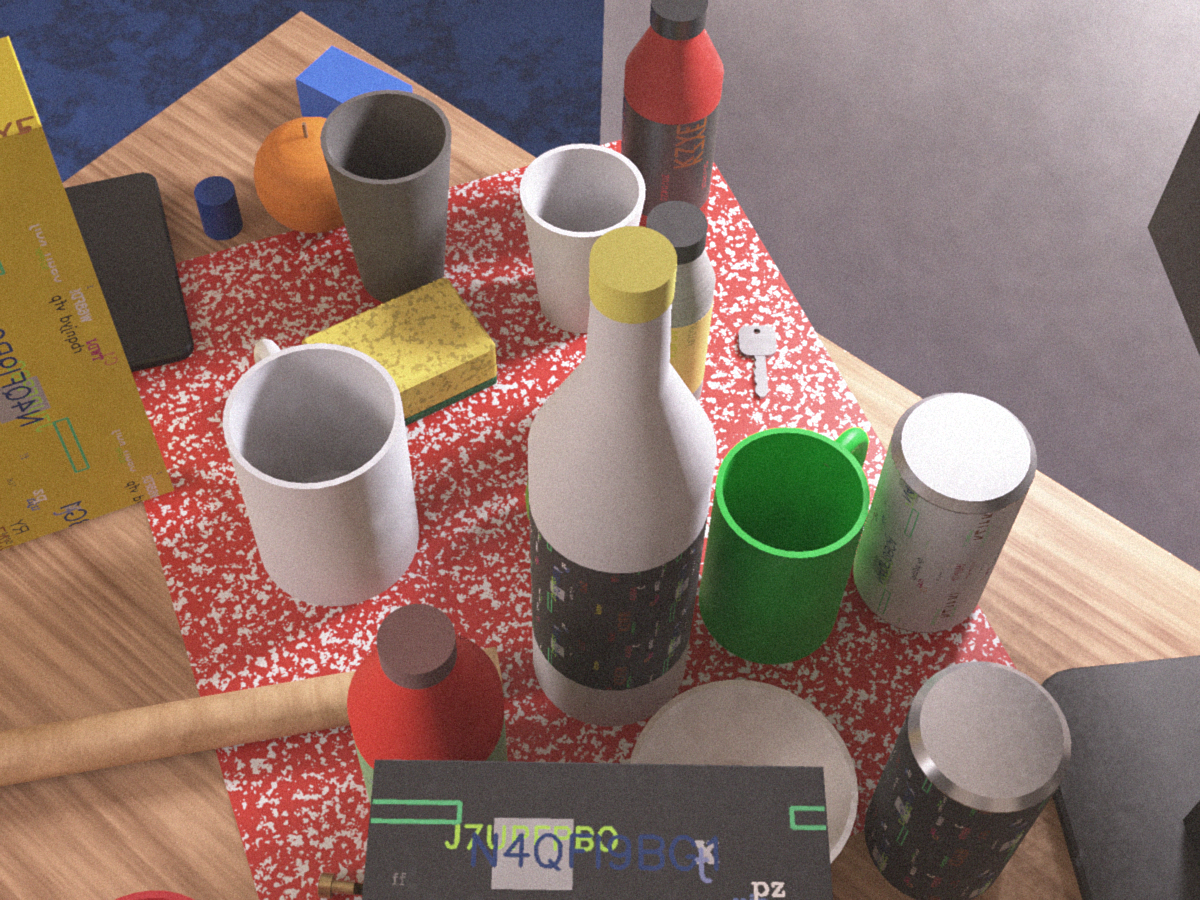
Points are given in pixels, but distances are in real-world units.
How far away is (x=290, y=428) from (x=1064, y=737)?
39.9 cm

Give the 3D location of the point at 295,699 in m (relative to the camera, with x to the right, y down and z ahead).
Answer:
(-0.143, 0.117, 0.762)

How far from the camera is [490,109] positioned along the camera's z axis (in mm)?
1931

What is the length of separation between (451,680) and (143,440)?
26.5cm

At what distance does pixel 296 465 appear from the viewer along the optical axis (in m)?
0.84

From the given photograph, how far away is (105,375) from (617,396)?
0.29 m

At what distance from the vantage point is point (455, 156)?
0.99 metres

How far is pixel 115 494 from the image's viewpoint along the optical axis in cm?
83.5

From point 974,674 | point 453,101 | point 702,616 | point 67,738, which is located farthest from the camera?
point 453,101

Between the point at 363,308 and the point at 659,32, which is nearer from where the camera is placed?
the point at 659,32

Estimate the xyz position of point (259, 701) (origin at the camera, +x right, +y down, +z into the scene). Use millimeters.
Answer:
(-160, 118, 761)

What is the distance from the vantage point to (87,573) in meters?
0.83

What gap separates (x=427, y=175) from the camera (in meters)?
0.84

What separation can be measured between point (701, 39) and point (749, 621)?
1.023ft

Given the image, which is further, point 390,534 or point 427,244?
point 427,244

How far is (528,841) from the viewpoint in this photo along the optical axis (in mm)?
543

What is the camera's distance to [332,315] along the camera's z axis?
922 mm

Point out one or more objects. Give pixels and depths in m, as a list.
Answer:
- key [758, 351]: 0.910 m
- cup [575, 204]: 0.901 m
